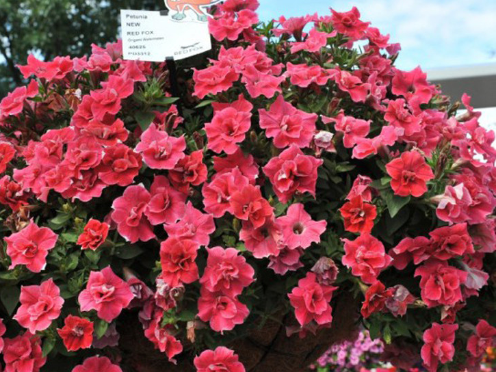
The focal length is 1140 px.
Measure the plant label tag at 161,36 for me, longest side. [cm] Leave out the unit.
11
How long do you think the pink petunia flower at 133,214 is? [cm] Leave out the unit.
6
